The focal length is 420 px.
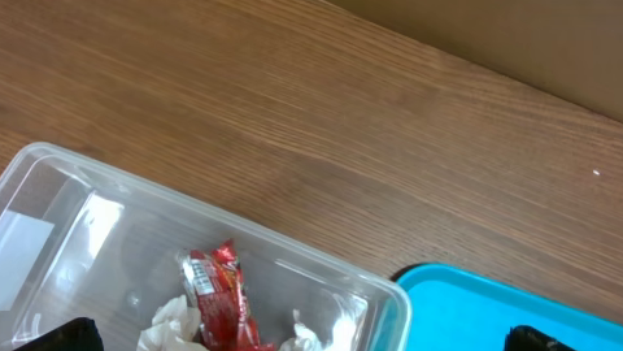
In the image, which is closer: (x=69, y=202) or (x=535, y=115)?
(x=69, y=202)

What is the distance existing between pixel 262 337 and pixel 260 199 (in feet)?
0.425

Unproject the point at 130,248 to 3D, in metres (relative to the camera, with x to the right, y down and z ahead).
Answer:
(-0.171, 0.069, 0.392)

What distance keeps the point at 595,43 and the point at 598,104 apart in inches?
3.61

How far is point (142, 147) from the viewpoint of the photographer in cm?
43.0

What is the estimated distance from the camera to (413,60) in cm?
46.6

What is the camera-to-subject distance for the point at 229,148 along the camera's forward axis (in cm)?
43.2

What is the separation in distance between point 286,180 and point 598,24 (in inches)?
11.93

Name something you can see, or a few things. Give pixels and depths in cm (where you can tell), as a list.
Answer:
- red wrapper (227, 321): 34.7 cm
- clear tub (4, 238)

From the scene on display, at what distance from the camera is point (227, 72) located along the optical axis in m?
0.457

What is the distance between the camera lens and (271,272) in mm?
392

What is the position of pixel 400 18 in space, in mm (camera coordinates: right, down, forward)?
(96, -168, 462)

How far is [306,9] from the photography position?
1.582 ft

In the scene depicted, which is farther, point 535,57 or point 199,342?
point 535,57

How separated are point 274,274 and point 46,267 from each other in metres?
0.210

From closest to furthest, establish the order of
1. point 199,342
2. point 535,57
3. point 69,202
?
point 199,342 → point 69,202 → point 535,57

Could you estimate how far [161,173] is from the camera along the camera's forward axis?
1.385 ft

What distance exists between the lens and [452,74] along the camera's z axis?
1.517 feet
